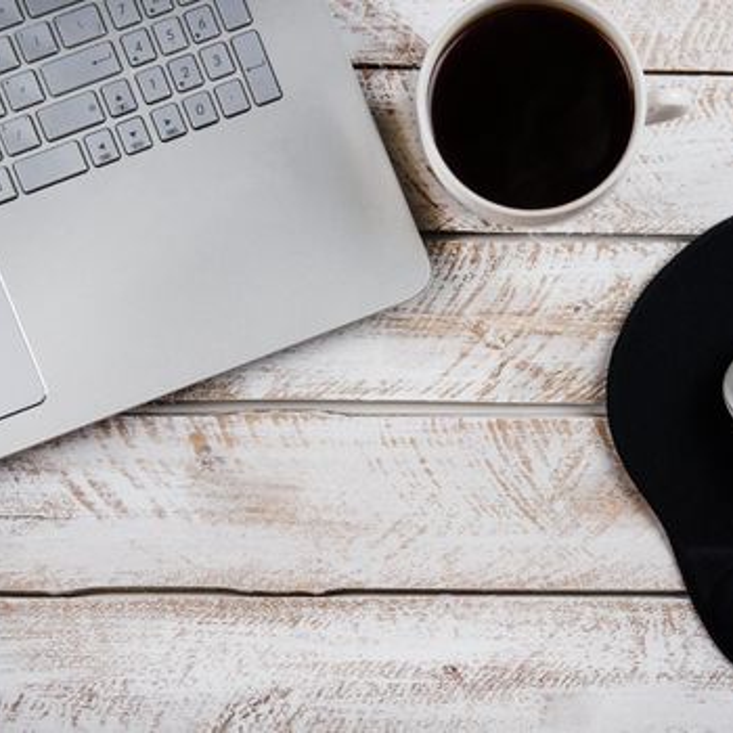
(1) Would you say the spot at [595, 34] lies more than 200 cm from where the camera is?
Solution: No
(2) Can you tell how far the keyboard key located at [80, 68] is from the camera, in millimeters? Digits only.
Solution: 770
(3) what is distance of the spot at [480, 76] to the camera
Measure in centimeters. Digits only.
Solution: 73.2
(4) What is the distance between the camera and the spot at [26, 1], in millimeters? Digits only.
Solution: 764
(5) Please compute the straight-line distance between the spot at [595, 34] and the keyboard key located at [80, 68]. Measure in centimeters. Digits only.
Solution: 23.6
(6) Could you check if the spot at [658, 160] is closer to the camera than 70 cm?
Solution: No
